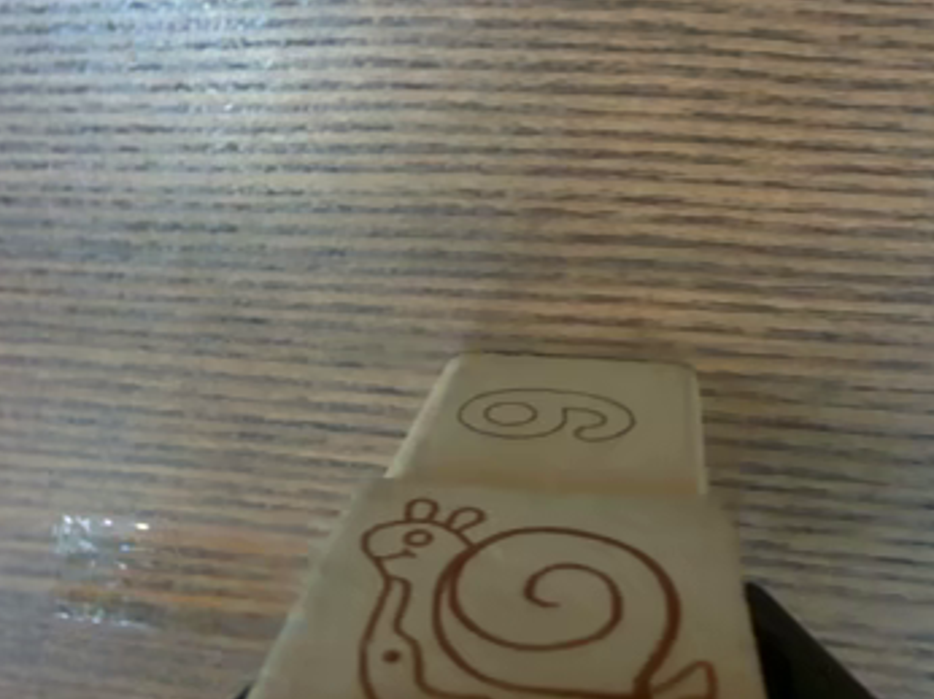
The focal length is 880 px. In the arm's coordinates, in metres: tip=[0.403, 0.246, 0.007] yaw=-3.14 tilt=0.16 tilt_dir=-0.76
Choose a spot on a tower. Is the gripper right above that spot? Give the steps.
Tower: at (533, 603)
Spot straight below the gripper: (576, 523)
Error right in the image ≈ 0.002 m
Error up in the image ≈ 0.022 m (as if seen from straight overhead; perspective puts the point's pixel below the landing spot)
Image right, in the arm's axes = (cos(yaw), sin(yaw)) = (cos(-3.14), sin(-3.14)) = (-1.000, -0.002)
Image up, in the arm's axes = (-sin(yaw), cos(yaw)) = (0.002, -1.000)
Move = error right × image right + error up × image up = 0.002 × (-1.000, -0.002) + 0.022 × (0.002, -1.000) = (-0.002, -0.022) m
Target = tip + move = (0.403, 0.246) + (-0.002, -0.022) = (0.401, 0.224) m
Length of the move = √((-0.002)² + (-0.022)²) = 0.022 m
Lined up (within 0.02 m)? 0.022 ≥ 0.02, so no
